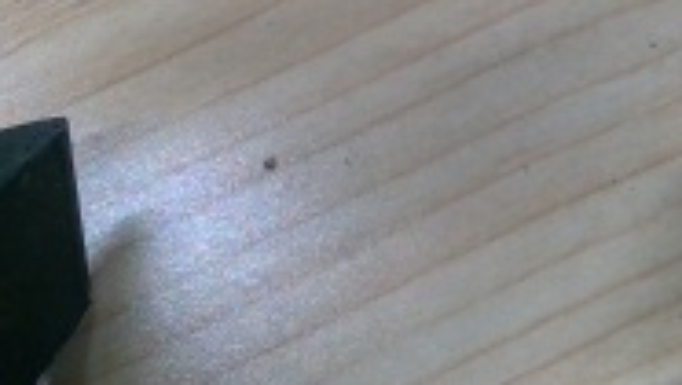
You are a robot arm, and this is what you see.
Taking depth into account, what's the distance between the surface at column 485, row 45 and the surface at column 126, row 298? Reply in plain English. ~73 millimetres
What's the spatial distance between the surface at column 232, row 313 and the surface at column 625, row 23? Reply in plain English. Estimated: 85 millimetres.
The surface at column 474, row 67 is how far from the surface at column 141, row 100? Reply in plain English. Roughly 57 millimetres.
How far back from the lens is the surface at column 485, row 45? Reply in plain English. Roughly 138 millimetres from the viewpoint.
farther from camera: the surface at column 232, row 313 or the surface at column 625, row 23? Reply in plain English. My answer is the surface at column 625, row 23.
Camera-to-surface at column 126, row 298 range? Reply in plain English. 119 millimetres from the camera.
